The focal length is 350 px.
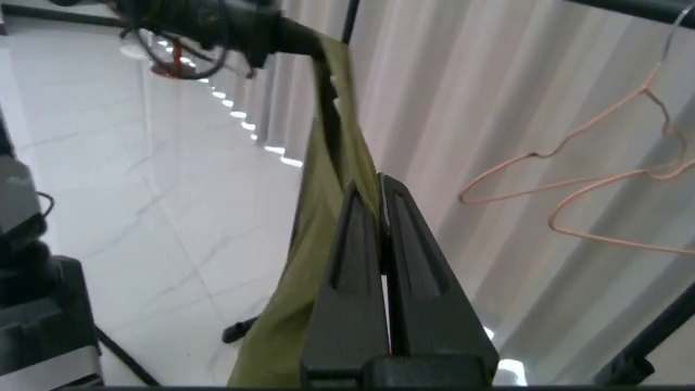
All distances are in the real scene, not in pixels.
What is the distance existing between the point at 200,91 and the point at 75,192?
147.6 cm

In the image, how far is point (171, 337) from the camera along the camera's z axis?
107.2cm

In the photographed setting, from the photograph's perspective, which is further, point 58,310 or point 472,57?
point 472,57

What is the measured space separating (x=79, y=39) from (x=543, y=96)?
389.0 centimetres

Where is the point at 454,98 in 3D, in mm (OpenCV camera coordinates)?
(406, -360, 1277)

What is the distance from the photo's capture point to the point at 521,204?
115.0 cm

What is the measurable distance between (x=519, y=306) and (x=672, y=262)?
0.462 m

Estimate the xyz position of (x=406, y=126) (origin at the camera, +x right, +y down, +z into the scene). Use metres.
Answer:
(0.264, -0.293, 1.462)

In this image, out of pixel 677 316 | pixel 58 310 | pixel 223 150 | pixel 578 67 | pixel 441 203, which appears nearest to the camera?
pixel 677 316

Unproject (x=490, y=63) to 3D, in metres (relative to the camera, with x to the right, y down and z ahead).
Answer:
(0.489, -0.443, 1.157)

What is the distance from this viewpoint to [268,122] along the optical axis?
85.17 inches

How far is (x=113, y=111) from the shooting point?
7.258ft

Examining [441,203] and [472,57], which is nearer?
[472,57]

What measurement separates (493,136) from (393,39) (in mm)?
582

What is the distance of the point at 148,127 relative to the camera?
7.000 feet

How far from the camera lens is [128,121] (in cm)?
214.8

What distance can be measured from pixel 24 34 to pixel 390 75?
3.451 meters

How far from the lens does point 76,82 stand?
8.038 ft

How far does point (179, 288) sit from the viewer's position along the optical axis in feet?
4.026

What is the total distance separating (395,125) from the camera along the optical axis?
1482 millimetres

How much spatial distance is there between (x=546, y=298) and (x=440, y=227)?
43.0 cm

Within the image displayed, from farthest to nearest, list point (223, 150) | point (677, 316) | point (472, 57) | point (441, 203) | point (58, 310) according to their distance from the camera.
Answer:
1. point (223, 150)
2. point (441, 203)
3. point (472, 57)
4. point (58, 310)
5. point (677, 316)

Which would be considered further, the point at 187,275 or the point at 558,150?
the point at 187,275
